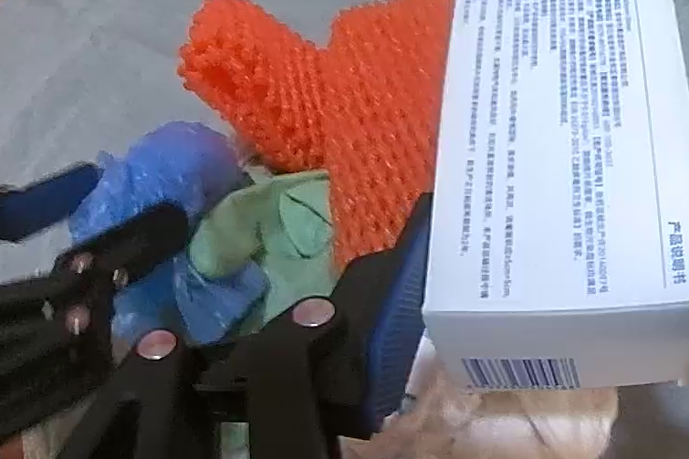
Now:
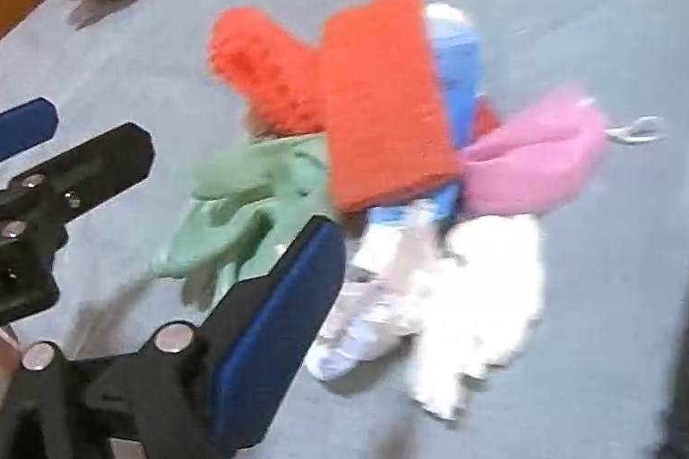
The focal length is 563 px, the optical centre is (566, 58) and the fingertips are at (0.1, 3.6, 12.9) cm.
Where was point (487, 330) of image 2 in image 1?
out of view
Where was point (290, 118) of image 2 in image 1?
[284, 148]
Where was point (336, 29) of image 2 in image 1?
[347, 31]
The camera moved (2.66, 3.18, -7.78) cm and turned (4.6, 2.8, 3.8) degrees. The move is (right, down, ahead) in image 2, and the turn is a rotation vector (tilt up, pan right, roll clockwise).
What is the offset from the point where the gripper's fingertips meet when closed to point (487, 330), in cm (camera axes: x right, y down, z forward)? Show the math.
Match in image 1: out of view, so can't triangulate
Depth by eye: about 19.6 cm
Right of the camera: about -3.0 cm
Down from the camera: about 10.4 cm
Offset = (right, down, depth) - fingertips = (-3.0, 10.4, 19.6) - (0.1, 3.6, 12.9) = (-3.1, 6.8, 6.7) cm
Between the fingers? no
